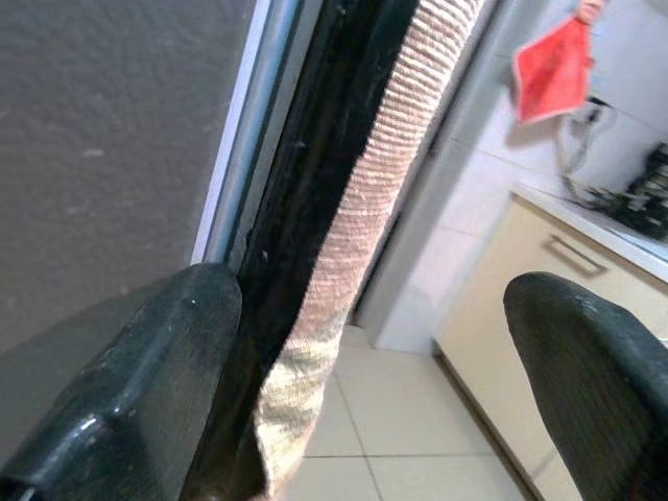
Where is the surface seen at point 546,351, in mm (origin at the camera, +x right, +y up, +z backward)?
(41, -20, -82)

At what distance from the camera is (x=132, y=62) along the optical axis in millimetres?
78

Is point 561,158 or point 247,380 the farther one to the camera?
point 561,158

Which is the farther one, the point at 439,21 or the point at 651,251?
the point at 651,251

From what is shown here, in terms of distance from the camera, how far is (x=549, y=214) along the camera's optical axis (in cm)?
107.4

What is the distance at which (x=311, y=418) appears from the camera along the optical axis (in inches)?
4.77

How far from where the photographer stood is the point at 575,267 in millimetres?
1010

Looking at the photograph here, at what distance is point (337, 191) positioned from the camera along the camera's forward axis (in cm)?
8.8

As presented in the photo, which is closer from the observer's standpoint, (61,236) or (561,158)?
(61,236)

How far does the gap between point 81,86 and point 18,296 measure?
0.160ft

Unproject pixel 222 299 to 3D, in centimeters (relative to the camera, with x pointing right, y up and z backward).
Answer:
(-2.3, -1.0, -8.7)

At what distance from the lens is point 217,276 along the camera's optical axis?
89mm

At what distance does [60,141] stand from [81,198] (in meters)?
0.012

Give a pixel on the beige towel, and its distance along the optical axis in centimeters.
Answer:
[343,240], 9.4 centimeters

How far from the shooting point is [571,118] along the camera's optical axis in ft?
3.551

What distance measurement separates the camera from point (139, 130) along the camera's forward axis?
3.37 inches

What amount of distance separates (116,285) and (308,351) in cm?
4.7

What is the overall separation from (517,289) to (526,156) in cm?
115.9
